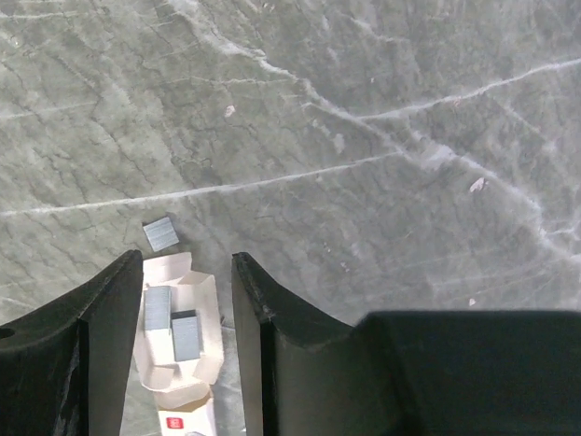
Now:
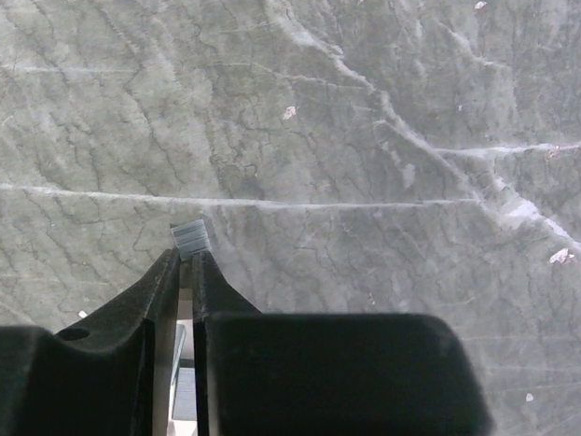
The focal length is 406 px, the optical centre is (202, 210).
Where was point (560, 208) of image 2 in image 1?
[472, 146]
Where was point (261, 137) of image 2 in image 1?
[210, 135]
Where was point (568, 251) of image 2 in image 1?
[484, 179]
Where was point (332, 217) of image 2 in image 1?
[281, 188]
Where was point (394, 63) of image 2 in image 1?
[310, 53]
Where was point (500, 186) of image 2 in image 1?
[418, 137]
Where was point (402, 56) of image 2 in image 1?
[315, 47]
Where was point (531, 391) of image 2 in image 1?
[472, 297]
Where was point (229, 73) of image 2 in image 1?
[174, 88]
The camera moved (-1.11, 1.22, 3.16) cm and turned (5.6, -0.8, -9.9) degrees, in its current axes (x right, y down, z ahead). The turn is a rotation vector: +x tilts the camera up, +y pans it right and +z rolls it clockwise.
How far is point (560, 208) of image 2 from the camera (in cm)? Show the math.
Match in image 1: (472, 146)
Lens distortion: too large to triangulate
Estimated depth ≈ 16.8 cm
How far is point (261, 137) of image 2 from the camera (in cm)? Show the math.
Match in image 1: (210, 135)
Lens distortion: small
Corrected for the turn = (210, 135) rotated by (-5.6, 0.8, 9.9) degrees = (225, 178)
Parallax in y = 178 − 137 = 41 px
Pixels from centre = 178 − 210 = -32 px
Depth = (focal length × move down − pixels from centre × move ahead) ÷ parallax = (406 × 1.22 − (-32) × 3.16) ÷ 41 = (495.32 − (-101.12)) ÷ 41 = 596.44 ÷ 41 = 14.5 cm
